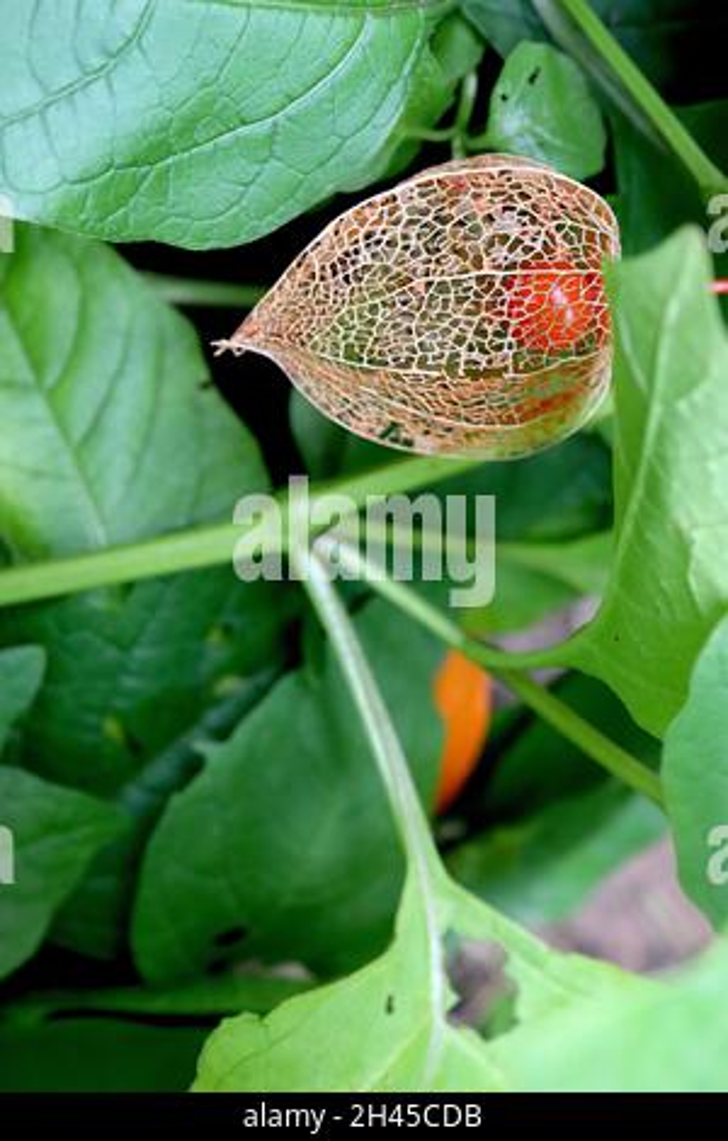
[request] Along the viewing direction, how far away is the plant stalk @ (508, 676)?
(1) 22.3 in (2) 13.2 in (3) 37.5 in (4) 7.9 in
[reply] 2
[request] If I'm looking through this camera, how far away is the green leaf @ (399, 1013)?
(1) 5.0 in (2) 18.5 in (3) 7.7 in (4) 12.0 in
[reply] 4
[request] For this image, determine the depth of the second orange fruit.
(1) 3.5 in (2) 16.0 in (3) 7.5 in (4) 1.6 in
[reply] 2
